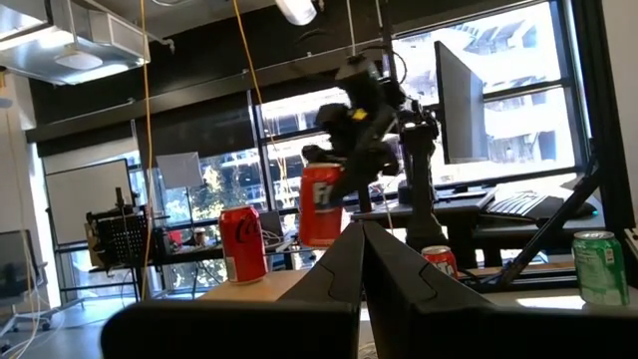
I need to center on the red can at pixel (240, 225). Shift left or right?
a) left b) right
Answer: a) left
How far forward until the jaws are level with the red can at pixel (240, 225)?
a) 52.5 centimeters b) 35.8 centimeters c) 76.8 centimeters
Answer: b) 35.8 centimeters
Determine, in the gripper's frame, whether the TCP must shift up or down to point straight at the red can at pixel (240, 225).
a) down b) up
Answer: a) down
